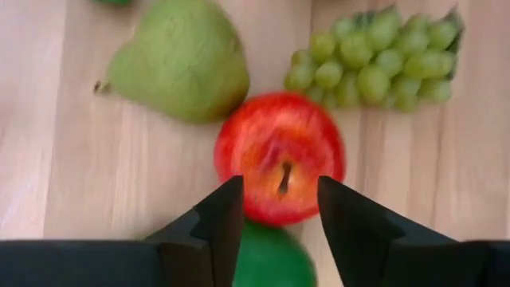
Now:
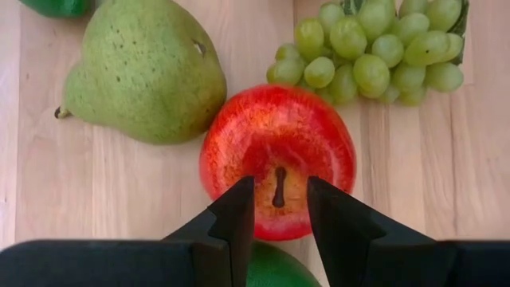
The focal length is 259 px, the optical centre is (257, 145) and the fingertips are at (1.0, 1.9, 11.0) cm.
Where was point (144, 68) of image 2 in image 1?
[189, 54]
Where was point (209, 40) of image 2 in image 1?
[239, 37]
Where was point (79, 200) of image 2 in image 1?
[106, 165]
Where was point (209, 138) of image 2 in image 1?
[227, 127]
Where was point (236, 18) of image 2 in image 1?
[260, 18]
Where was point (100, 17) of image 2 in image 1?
[157, 6]
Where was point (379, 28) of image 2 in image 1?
[384, 43]
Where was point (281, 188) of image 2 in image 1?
[286, 179]
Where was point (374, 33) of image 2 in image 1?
[379, 47]
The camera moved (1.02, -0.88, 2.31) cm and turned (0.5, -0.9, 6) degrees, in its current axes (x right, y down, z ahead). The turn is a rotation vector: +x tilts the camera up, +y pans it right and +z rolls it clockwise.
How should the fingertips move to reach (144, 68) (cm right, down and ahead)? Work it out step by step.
In image 1: (189, 54)
Lens distortion: small
Without the rotation = (189, 54) rotated by (-0.5, 0.9, -6) degrees = (185, 64)
Shift in x = 185 - 144 = 41 px
Pixels from centre = 185 - 257 = -72 px
Depth = (focal length * move right - pixels from centre * move ahead) / shift = (259 * 1.02 - (-72) * 2.31) / 41 = (264.18 - (-166.32)) / 41 = 430.5 / 41 = 10.5 cm
Right of the camera = (x - centre x) * depth / focal length = (144 - 257) * 10.5 / 259 = -4.6 cm
Down from the camera = (y - centre y) * depth / focal length = (68 - 145) * 10.5 / 259 = -3.1 cm
From the fingertips = (right, down, depth) - fingertips = (-4.6, -3.1, 10.5) - (1.0, 1.9, 11.0) = (-5.6, -5.0, -0.5) cm
Between the fingers? no
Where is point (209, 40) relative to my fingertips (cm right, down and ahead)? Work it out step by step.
In image 1: (239, 37)
Lens distortion: small
Without the rotation = (239, 37) rotated by (-0.5, 0.9, -6) degrees = (232, 42)
Shift in x = 232 - 209 = 23 px
Pixels from centre = 232 - 257 = -25 px
Depth = (focal length * move right - pixels from centre * move ahead) / shift = (259 * 1.02 - (-25) * 2.31) / 23 = (264.18 - (-57.75)) / 23 = 321.93 / 23 = 14.0 cm
Right of the camera = (x - centre x) * depth / focal length = (209 - 257) * 14.0 / 259 = -2.6 cm
Down from the camera = (y - centre y) * depth / focal length = (40 - 145) * 14.0 / 259 = -5.7 cm
From the fingertips = (right, down, depth) - fingertips = (-2.6, -5.7, 14.0) - (1.0, 1.9, 11.0) = (-3.6, -7.6, 3.0) cm
Between the fingers? no
